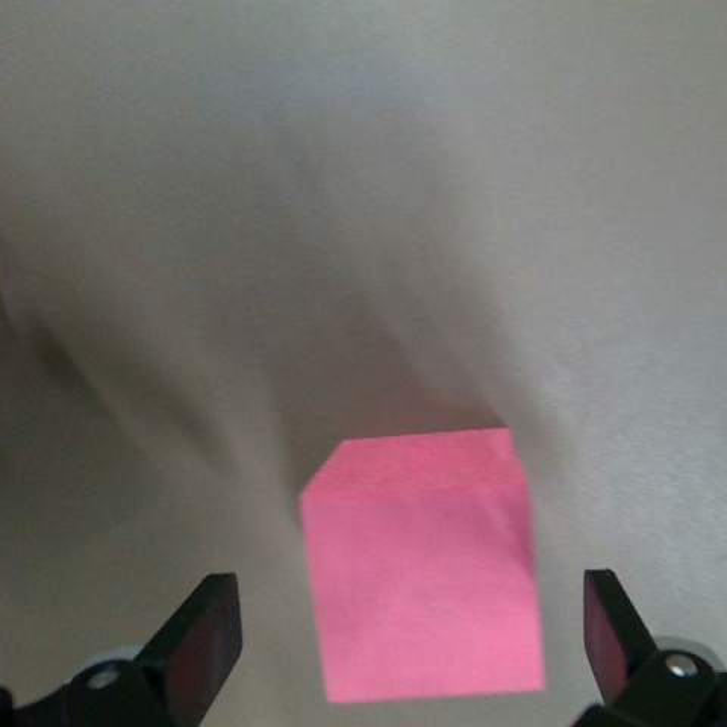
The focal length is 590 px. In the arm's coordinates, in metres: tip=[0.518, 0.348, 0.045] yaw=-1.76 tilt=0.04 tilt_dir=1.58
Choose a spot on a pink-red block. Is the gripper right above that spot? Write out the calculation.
Pink-red block: at (426, 582)
Going straight down, the gripper lands at: (413, 579)
Gap right in the image ≈ 0.004 m
Gap up in the image ≈ 0.004 m
Image right, in the arm's axes = (cos(yaw), sin(yaw)) = (cos(-1.76), sin(-1.76)) = (-0.188, -0.982)
Image up, in the arm's axes = (-sin(yaw), cos(yaw)) = (0.982, -0.188)
Move = gap right * image right + gap up * image up = 0.004 * (-0.188, -0.982) + 0.004 * (0.982, -0.188) = (0.003, -0.005) m
Target = tip + move = (0.518, 0.348) + (0.003, -0.005) = (0.521, 0.343) m
Distance to move = sqrt(0.003^2 + (-0.005)^2) = 0.006 m
Lined up (within 0.02 m)? 0.006 < 0.02, so yes
